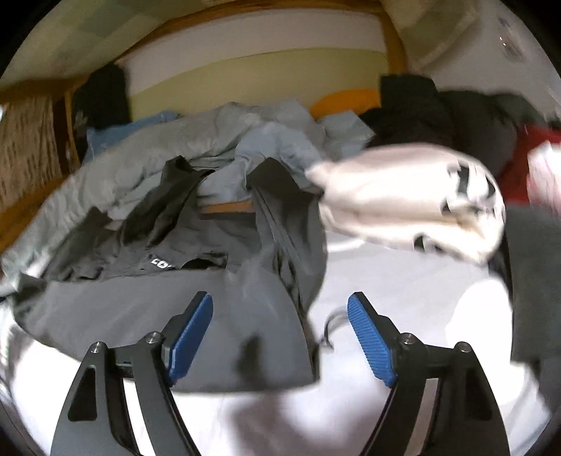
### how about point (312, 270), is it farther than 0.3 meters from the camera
No.

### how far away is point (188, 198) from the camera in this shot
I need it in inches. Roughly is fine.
18 inches.

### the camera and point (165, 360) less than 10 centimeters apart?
Yes.

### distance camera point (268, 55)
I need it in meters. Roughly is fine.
0.78 meters.

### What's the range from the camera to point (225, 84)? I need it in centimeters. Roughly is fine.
85 centimeters.

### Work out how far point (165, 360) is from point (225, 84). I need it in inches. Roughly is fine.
45 inches.

